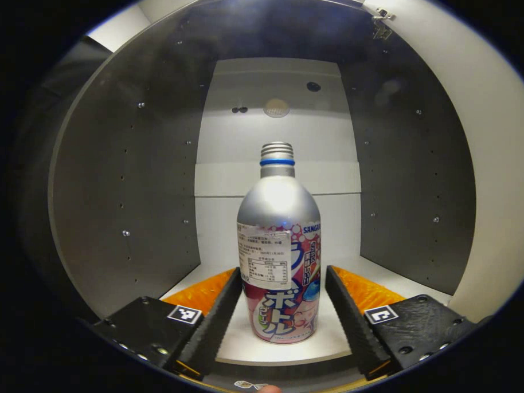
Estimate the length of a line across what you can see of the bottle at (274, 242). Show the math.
Actual size ≈ 5.5 cm
Edges: (238, 244), (321, 241)
Size in pixels = √((321 - 238)² + (244 - 241)²) = 83 px
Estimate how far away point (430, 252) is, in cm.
16.2
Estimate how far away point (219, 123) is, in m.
0.350
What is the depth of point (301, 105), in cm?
37.3
